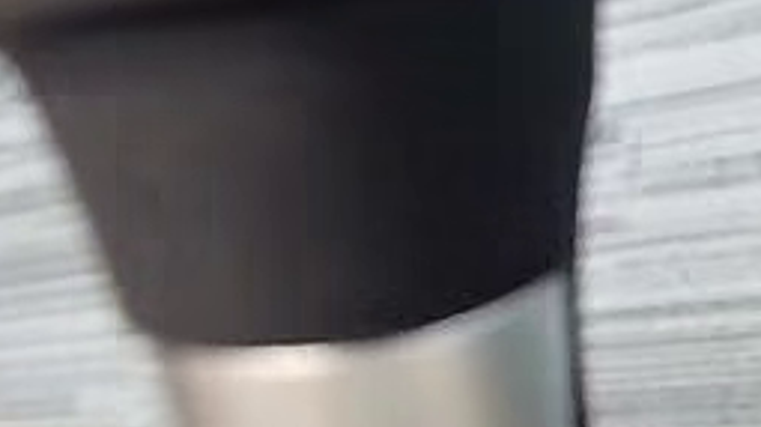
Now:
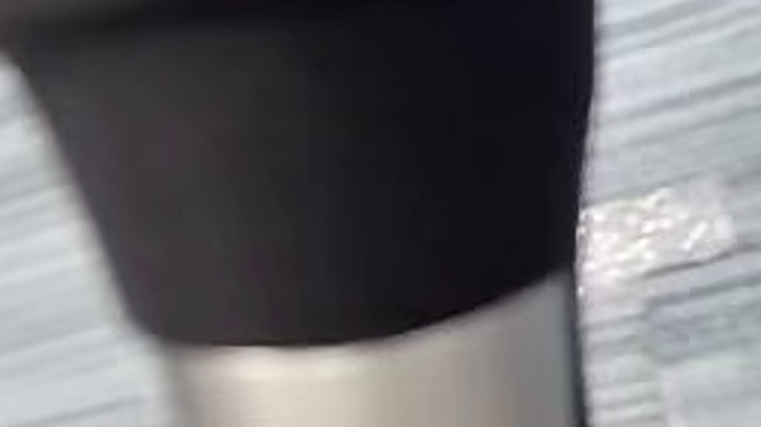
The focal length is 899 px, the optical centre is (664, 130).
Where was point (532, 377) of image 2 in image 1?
on the gripper
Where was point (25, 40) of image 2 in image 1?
on the gripper
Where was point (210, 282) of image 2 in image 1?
on the gripper
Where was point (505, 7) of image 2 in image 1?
on the gripper
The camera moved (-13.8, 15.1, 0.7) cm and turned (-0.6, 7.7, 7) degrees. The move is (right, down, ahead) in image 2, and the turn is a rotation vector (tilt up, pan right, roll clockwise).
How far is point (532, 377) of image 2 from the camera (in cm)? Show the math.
In image 1: it moves with the camera, so can't triangulate
Depth by eye ~ 5.5 cm
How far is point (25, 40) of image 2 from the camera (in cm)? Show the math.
In image 1: it moves with the camera, so can't triangulate
Depth by eye ~ 4.5 cm
